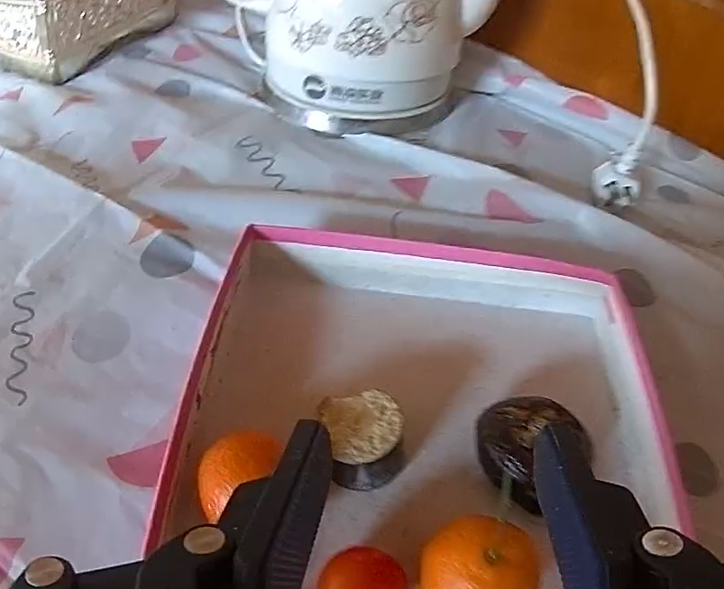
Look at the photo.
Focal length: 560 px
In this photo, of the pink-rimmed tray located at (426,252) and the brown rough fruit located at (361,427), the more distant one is the pink-rimmed tray.
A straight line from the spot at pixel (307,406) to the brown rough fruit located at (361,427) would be 3.7 centimeters long.
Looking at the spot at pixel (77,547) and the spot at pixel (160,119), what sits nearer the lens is the spot at pixel (77,547).
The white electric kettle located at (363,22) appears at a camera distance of 32.4 centimeters.
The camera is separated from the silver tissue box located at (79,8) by 39.2 centimeters.
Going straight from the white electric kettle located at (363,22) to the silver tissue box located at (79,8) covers 27.0 centimeters.
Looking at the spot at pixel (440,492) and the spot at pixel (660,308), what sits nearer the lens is the spot at pixel (440,492).
